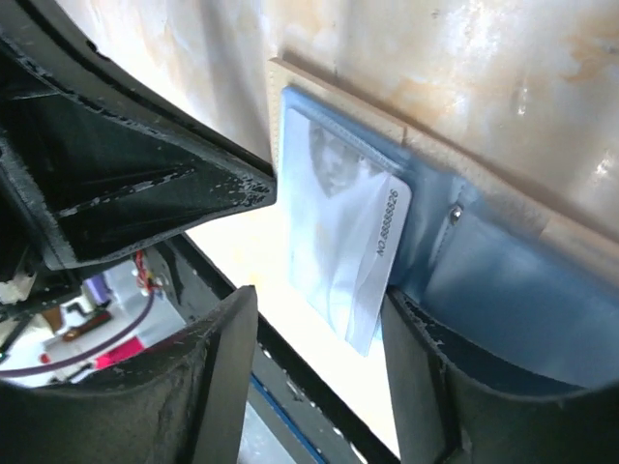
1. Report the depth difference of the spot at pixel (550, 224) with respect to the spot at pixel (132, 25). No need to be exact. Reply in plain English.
I'd say -14cm.
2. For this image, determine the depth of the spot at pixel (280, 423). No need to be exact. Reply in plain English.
I'd say 34cm.
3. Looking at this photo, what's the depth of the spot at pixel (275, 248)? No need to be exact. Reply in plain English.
Depth: 22cm.
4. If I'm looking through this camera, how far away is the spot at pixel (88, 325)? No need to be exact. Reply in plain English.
About 90cm from the camera.
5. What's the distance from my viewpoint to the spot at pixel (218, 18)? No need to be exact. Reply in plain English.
16cm from the camera.
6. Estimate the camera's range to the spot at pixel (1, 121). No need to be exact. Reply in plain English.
Approximately 12cm.
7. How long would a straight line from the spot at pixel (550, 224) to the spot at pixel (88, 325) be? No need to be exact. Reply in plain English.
Around 97cm, point to point.
